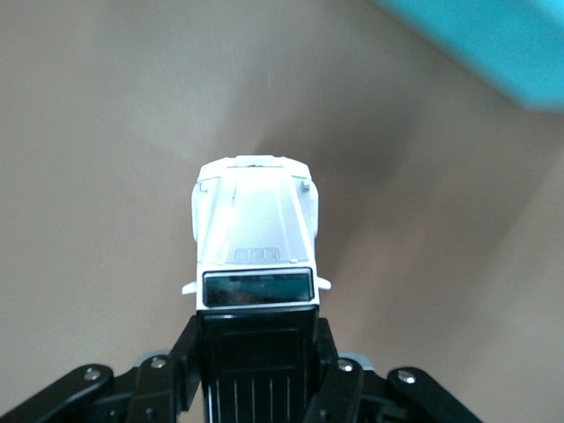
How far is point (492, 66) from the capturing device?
22.8cm

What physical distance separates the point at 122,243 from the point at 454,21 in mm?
260

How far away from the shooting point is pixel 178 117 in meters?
0.227

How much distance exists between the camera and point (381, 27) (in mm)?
225

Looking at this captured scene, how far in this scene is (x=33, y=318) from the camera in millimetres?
251

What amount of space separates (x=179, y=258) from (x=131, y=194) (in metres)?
0.057

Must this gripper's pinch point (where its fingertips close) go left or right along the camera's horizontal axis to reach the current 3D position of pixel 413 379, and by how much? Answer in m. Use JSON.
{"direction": "right", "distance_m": 0.051}

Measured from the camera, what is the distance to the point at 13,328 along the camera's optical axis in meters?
0.252

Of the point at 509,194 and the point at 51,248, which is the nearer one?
the point at 51,248

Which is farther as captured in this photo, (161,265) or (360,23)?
(161,265)

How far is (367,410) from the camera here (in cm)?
10.5

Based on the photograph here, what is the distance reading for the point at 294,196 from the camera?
13.3 centimetres

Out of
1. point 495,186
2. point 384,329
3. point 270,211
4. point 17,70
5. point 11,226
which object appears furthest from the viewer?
point 384,329

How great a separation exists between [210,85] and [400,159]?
5.64 inches

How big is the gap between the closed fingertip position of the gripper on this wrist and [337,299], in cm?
12.1

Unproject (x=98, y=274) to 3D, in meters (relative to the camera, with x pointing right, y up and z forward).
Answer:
(-0.136, -0.045, 0.248)

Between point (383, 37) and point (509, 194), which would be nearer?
point (383, 37)

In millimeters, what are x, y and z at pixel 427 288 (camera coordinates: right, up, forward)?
(117, -62, 277)

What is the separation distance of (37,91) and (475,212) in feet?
1.049

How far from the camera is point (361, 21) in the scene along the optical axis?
22.3 cm

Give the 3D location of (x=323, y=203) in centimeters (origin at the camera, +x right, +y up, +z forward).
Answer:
(2.9, 0.7, 25.1)

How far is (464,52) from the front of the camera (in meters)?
0.230

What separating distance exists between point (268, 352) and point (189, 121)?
0.164 m

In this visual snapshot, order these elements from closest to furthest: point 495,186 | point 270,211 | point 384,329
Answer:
1. point 270,211
2. point 495,186
3. point 384,329

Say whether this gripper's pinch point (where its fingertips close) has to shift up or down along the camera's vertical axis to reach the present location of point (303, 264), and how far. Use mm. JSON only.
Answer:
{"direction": "up", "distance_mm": 40}

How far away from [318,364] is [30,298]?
0.761 ft

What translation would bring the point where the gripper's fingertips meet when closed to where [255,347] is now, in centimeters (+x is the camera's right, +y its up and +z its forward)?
(0.0, 1.1, -4.1)
